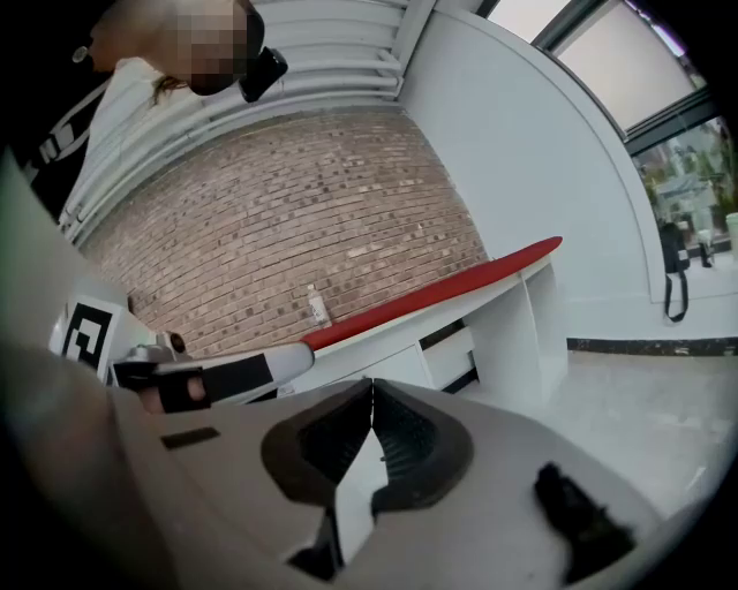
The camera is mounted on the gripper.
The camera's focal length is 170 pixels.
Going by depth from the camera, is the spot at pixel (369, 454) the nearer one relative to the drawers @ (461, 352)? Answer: yes
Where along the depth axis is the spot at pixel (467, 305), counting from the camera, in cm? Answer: Estimated at 49.6 cm.
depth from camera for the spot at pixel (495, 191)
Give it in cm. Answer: The depth is 95.3 cm.
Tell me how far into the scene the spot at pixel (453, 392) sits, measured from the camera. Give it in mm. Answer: The camera is 1003 mm from the spot at pixel (453, 392).
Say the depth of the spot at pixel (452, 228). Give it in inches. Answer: 46.4 in.
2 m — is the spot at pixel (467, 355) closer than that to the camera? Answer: yes
